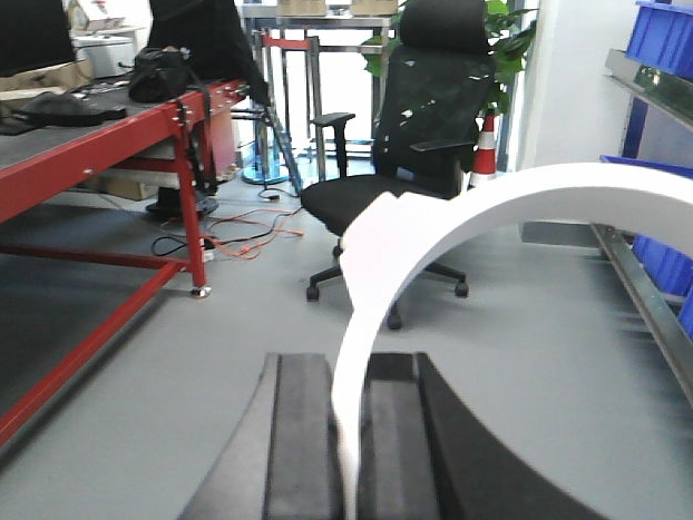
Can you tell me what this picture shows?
A dark gripper holds a curved white strip or tube in a workshop-like room with a grey floor, a red-framed workbench, an office chair and shelving with blue bins.
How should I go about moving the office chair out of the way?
Hold it by the backrest or armrests and roll it slowly on its casters, keeping clear of the cables on the floor.
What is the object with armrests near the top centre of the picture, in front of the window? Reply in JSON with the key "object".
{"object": "black office chair"}
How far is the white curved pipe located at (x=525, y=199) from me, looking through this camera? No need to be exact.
11 centimeters
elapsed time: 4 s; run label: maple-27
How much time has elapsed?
The elapsed time is 4 seconds.
